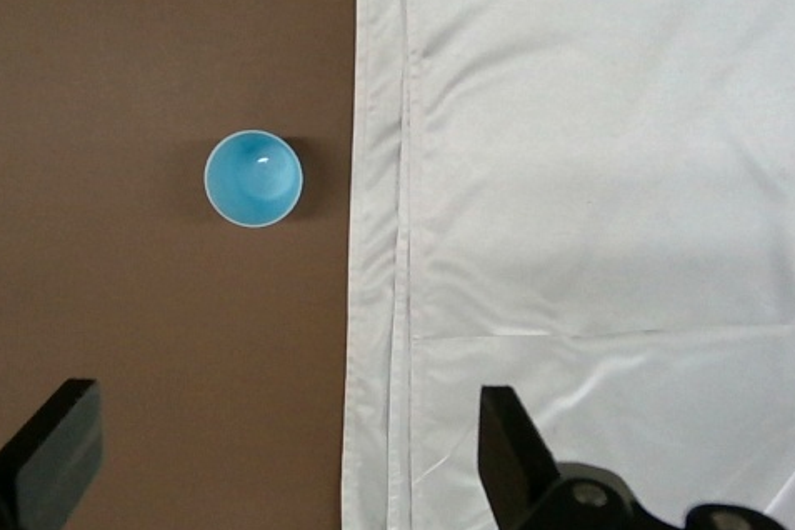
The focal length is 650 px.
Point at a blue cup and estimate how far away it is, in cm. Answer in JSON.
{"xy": [252, 180], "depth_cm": 58.7}
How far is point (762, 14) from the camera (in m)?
0.566
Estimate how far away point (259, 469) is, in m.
0.603
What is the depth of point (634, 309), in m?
0.584
